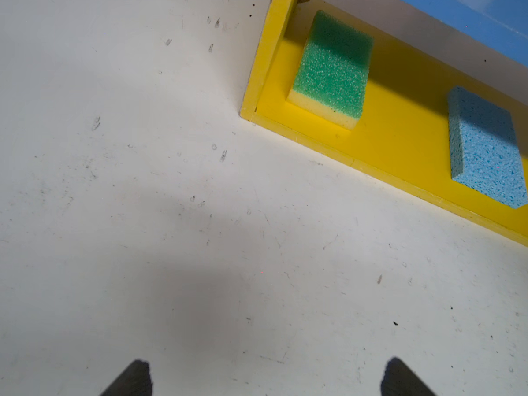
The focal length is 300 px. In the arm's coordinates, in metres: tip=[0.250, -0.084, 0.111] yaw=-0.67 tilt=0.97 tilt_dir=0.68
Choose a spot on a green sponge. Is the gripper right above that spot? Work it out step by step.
Green sponge: pixel (332, 68)
Going straight down, the gripper lands at: (215, 367)
Error right in the image ≈ 0.090 m
Error up in the image ≈ 0.233 m
Image right, in the arm's axes = (cos(yaw), sin(yaw)) = (cos(-0.67), sin(-0.67)) = (0.784, -0.621)
Image up, in the arm's axes = (-sin(yaw), cos(yaw)) = (0.621, 0.784)
Move = error right * image right + error up * image up = 0.090 * (0.784, -0.621) + 0.233 * (0.621, 0.784) = (0.215, 0.127) m
New position = tip + move = (0.250, -0.084) + (0.215, 0.127) = (0.465, 0.043) m
Length of the move = sqrt(0.215^2 + 0.127^2) = 0.250 m
Lined up (within 0.02 m)? 0.250 >= 0.02, so no
